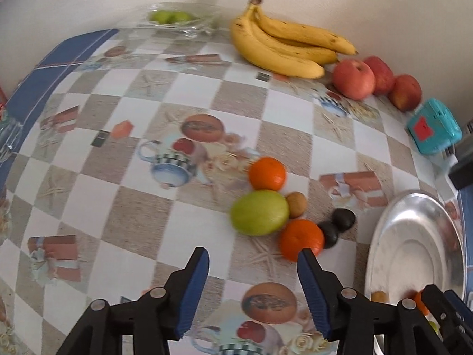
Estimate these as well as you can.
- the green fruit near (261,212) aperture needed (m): 0.049
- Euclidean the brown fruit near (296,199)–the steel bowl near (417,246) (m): 0.199
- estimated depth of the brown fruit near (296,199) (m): 0.194
